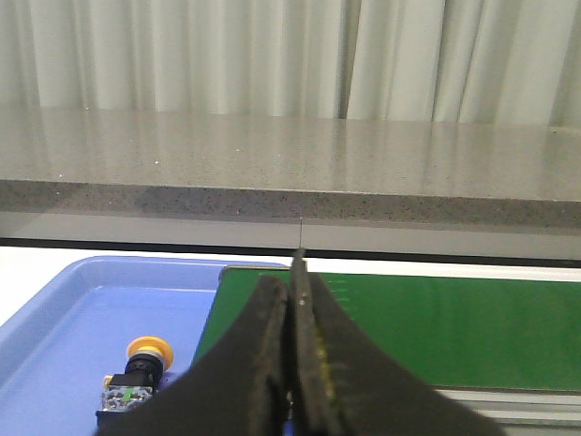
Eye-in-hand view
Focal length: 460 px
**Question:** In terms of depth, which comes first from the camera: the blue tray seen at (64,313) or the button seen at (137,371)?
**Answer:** button

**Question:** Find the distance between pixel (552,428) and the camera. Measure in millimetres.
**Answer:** 316

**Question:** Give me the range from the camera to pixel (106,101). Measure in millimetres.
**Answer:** 1033

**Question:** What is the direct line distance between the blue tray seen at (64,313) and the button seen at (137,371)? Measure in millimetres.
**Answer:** 149

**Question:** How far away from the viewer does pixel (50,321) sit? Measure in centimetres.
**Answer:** 43.2

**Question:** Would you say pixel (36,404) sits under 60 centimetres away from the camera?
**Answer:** Yes.

